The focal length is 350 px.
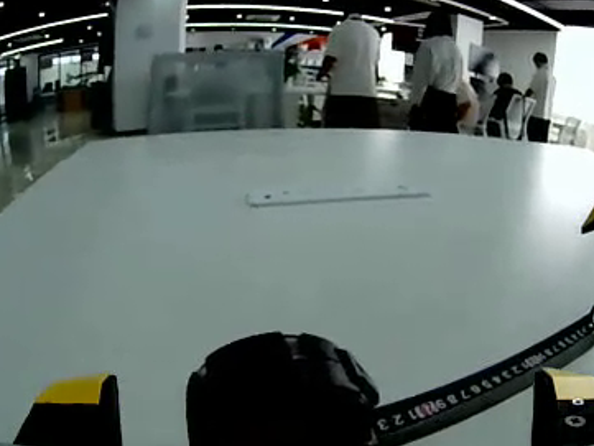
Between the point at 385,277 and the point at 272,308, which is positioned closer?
the point at 272,308

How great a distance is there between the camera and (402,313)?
0.919 ft

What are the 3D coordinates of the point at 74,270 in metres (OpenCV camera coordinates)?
(-0.239, 0.052, 0.317)

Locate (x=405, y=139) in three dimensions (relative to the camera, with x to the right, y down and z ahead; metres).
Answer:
(0.323, -0.253, 0.993)

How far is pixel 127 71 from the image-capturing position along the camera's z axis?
4.340 metres

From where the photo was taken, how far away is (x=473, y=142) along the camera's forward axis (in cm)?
105.9

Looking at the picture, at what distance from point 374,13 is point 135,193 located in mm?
6158

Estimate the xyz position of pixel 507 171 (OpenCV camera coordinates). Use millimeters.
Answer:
(505, -122, 725)

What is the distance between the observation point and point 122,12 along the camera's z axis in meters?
3.985

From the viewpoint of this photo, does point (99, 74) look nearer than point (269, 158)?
No

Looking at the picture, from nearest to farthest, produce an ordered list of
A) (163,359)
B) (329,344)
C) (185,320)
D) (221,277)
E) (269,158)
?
(329,344)
(163,359)
(185,320)
(221,277)
(269,158)

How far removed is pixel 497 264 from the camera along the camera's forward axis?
348 millimetres

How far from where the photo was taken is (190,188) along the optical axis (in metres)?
0.547

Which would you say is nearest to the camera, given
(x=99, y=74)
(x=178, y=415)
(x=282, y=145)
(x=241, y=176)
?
(x=178, y=415)

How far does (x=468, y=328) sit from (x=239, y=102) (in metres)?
1.026

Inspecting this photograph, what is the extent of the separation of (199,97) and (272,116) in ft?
0.827

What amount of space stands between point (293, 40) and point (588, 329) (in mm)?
5874

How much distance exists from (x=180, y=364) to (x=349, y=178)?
0.457 m

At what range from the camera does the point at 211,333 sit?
10.11 inches

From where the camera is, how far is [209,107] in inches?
42.51

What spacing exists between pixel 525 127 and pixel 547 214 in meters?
3.905

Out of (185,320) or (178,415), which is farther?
(185,320)

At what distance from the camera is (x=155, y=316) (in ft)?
0.881
